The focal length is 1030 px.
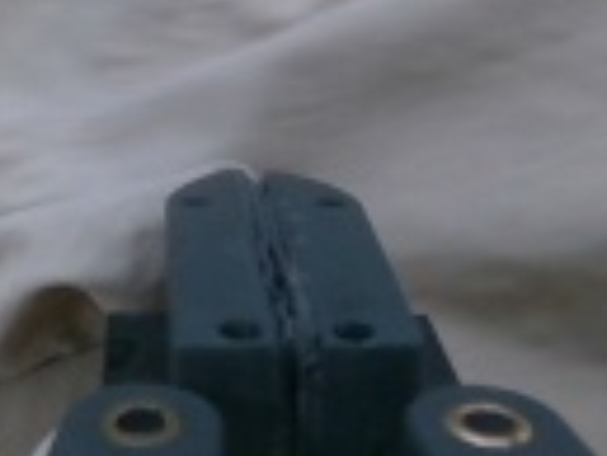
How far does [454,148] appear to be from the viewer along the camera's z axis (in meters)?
0.19

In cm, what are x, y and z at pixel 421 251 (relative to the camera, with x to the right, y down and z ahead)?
(1.9, 0.4, 17.7)

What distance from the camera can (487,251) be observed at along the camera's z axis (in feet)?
0.56

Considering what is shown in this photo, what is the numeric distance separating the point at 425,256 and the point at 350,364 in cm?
9.6

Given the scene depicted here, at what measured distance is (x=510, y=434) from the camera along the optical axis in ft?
0.24

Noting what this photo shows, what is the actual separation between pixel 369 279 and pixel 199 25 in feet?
0.55

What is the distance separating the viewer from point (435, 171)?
0.18m

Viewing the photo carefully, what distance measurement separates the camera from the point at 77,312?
0.614ft

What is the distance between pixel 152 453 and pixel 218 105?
14.9cm

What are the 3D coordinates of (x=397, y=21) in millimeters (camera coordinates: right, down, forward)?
(17, -40, 200)

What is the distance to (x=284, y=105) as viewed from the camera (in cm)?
20.3

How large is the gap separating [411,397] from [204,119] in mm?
137

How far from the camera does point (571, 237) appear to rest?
6.52 inches

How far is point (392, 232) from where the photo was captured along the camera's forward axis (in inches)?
7.10

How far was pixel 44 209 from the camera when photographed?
0.675 feet

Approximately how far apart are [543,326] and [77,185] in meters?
0.10

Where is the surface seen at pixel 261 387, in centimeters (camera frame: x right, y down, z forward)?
(-0.4, 1.3, 8.1)

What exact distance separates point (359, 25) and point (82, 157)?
2.65 inches
